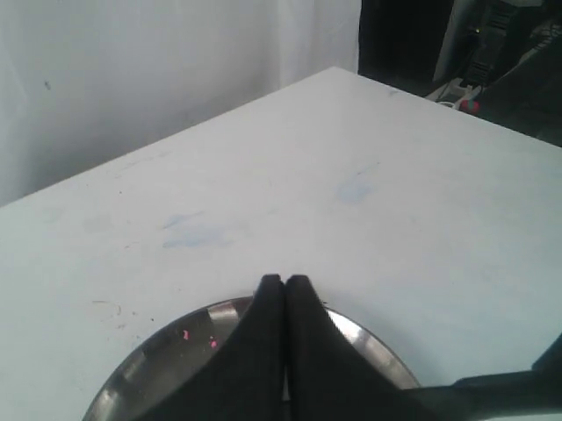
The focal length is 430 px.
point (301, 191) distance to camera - 576 millimeters
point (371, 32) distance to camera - 2310 millimeters
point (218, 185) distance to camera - 584 millimeters
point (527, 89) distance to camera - 2349 millimeters
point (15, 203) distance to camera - 547 millimeters
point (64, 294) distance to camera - 432 millimeters
